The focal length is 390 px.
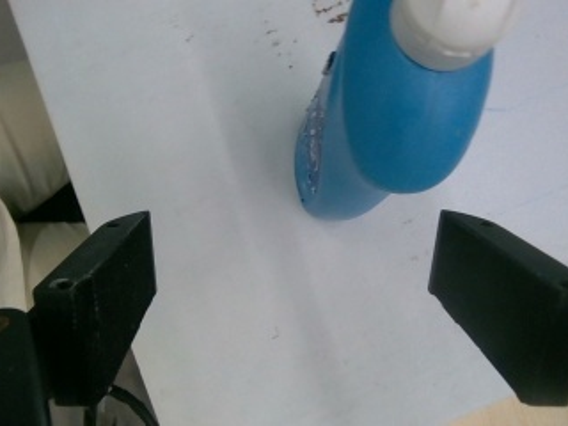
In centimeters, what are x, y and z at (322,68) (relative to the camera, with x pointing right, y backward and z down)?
(2.9, -30.1, -11.2)

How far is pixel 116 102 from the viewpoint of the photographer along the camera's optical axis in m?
0.29

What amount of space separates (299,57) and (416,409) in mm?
273

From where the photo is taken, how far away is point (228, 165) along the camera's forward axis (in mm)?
287

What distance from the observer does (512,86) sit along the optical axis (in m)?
0.31

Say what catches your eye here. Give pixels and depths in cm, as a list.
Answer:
- bottle [387,114]: 13.2 cm

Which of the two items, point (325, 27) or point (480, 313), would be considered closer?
point (480, 313)

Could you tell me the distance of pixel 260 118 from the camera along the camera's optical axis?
29.3cm

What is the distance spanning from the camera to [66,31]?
0.29 meters

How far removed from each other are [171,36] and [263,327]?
23.3cm

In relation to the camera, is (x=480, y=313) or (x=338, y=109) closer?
(x=480, y=313)

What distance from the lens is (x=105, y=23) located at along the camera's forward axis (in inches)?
11.47

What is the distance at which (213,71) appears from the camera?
0.29m

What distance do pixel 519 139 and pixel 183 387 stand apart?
0.31 meters

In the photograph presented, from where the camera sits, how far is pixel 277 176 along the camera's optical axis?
28.9 centimetres

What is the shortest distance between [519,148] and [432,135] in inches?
8.56

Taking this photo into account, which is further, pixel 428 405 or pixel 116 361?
pixel 428 405

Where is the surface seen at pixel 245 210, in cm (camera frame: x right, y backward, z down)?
(-2.9, -28.5, -0.2)
